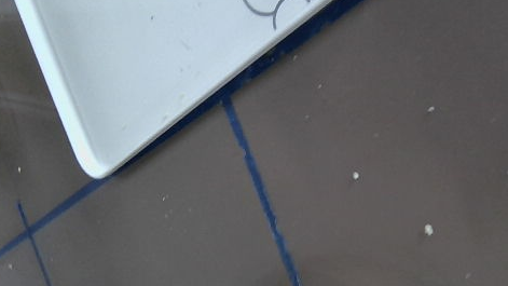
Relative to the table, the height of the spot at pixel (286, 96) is 0 cm.
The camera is 25 cm above the table.
